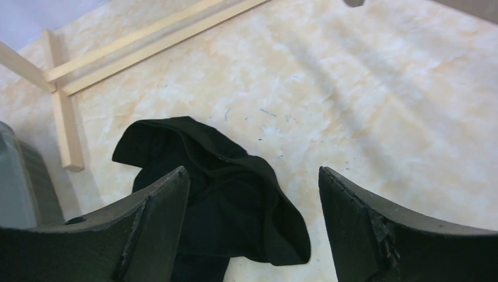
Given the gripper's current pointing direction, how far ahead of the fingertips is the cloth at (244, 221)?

2.4 centimeters

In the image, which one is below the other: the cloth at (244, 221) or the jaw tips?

the cloth at (244, 221)

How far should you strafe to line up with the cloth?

0.9 centimeters to the left

